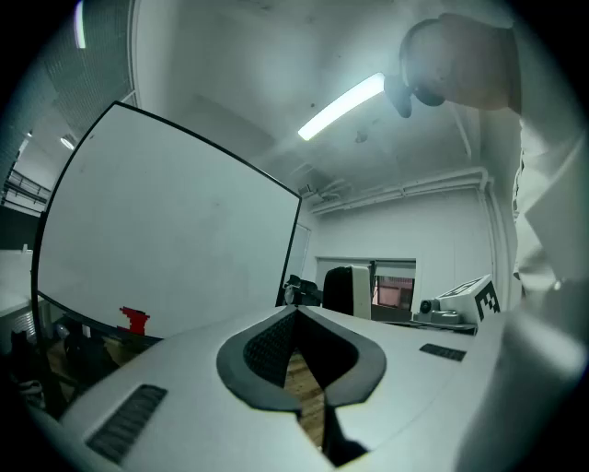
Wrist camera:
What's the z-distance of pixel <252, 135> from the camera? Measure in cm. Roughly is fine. Pixel <252, 135> sits about 234 centimetres away.
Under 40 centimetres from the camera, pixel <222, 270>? no
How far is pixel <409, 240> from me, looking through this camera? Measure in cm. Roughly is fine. I'd estimate 179 centimetres.
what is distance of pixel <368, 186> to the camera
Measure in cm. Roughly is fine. That's 242 centimetres.
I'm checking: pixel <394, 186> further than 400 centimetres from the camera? no
